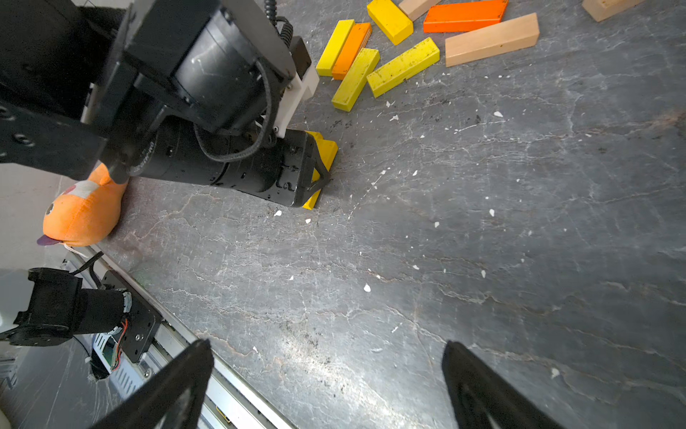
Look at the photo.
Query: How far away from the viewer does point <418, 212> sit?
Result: 26.4 cm
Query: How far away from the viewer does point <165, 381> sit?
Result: 6.7 cm
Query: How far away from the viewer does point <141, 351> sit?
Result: 36.1 cm
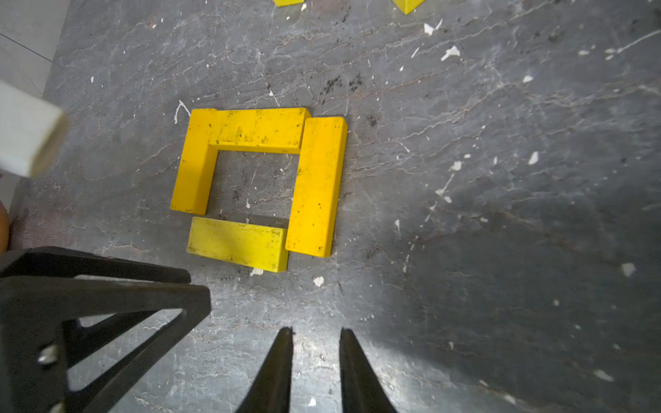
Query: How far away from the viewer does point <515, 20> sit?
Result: 14.0 cm
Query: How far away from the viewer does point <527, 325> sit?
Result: 11.7 cm
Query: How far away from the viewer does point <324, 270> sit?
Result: 16.0 cm
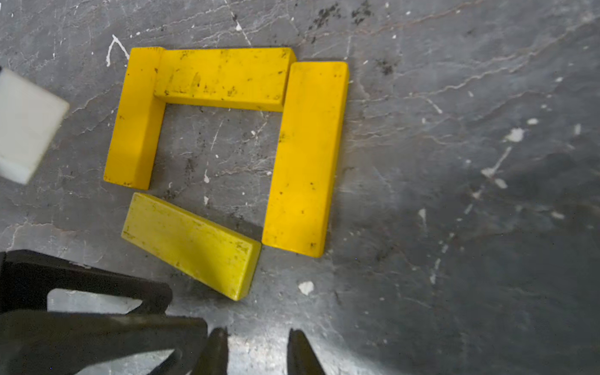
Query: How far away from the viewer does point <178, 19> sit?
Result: 19.1 cm
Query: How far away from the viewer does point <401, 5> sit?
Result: 15.2 cm
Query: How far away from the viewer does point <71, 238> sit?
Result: 19.7 cm
